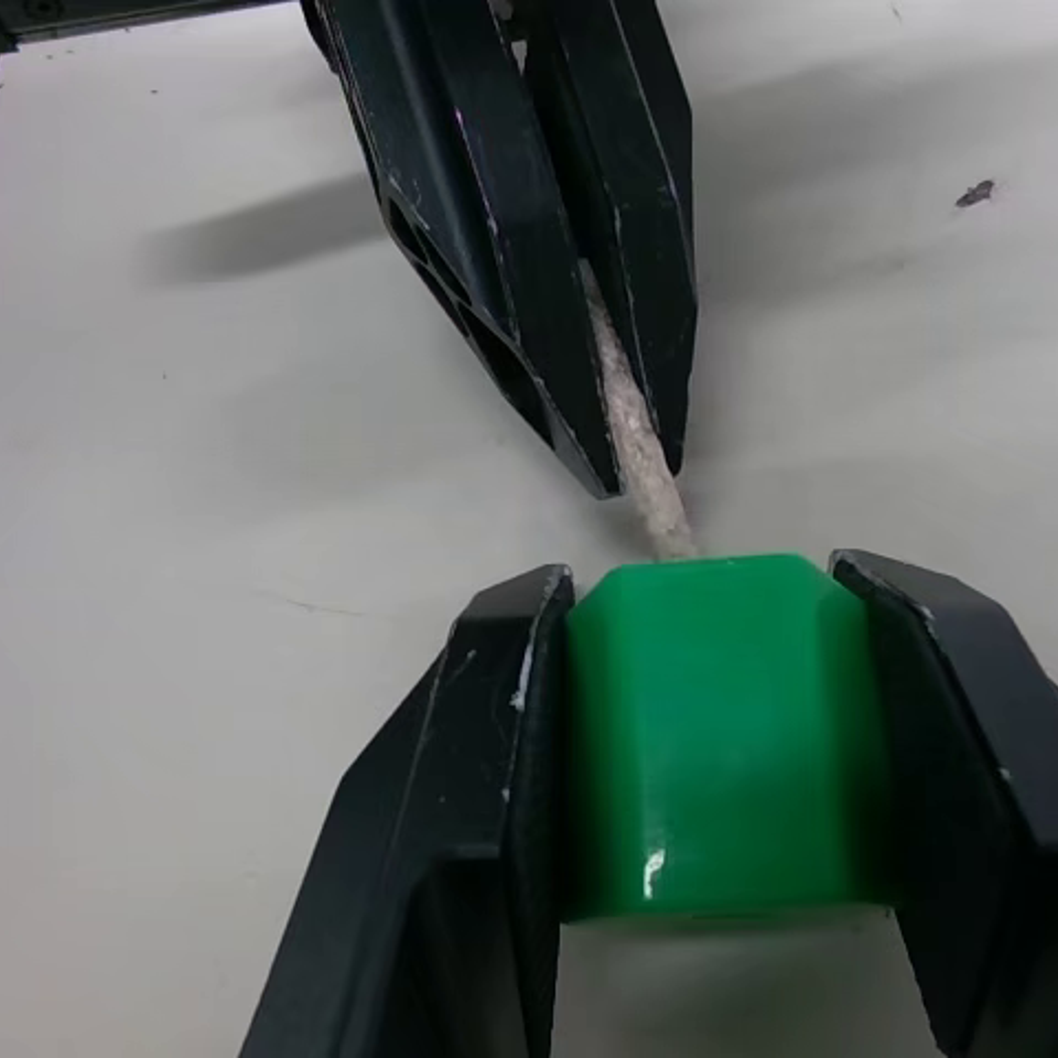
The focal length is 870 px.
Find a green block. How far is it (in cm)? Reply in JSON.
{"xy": [726, 748], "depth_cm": 7.1}
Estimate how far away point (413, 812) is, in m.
0.06
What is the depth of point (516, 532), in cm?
11.8
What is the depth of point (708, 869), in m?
0.07
